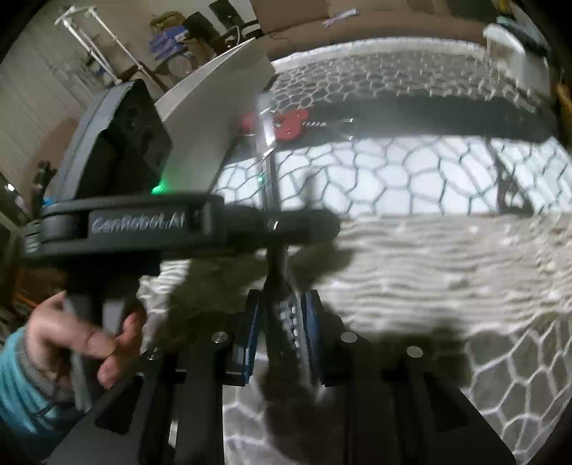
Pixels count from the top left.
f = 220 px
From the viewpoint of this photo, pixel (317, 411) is 0.106 m away.
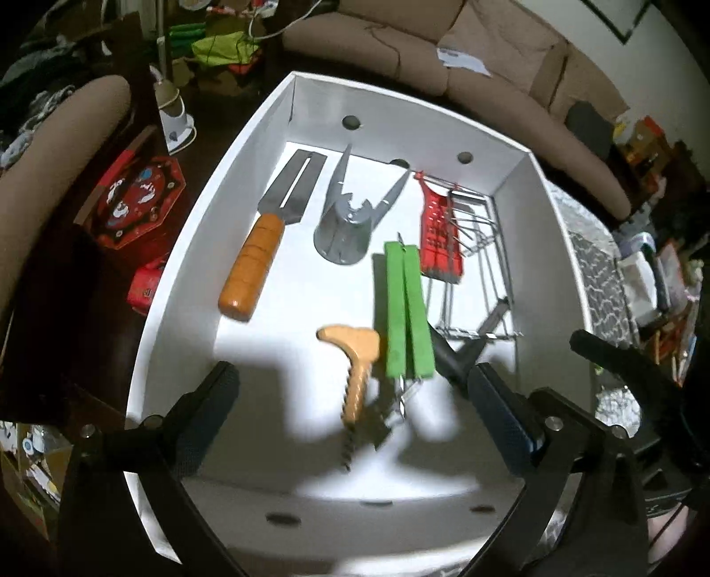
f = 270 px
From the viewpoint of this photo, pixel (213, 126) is 0.847 m away.
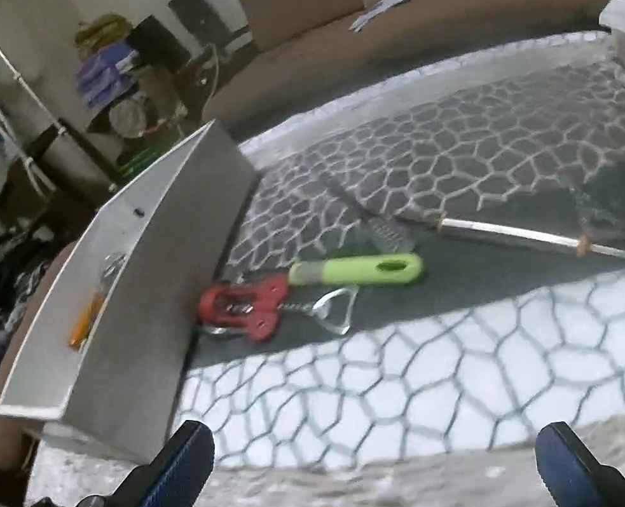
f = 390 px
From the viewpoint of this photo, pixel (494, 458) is 0.164 m away.
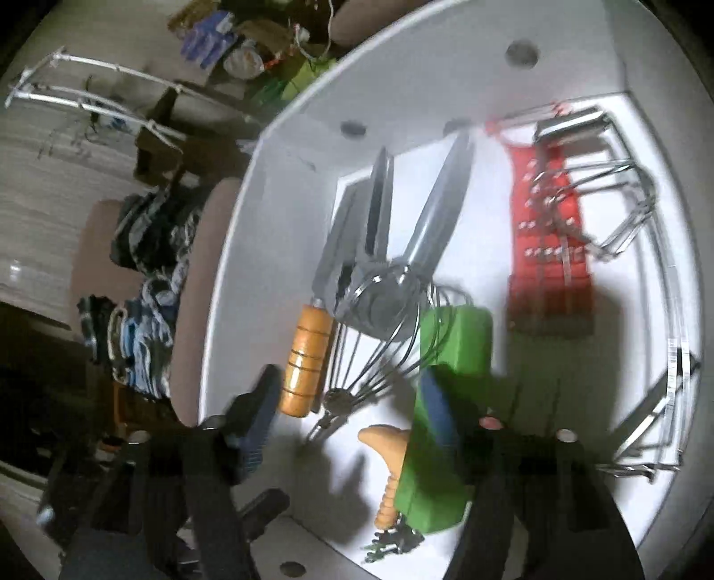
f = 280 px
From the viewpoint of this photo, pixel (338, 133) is 0.203 m away.
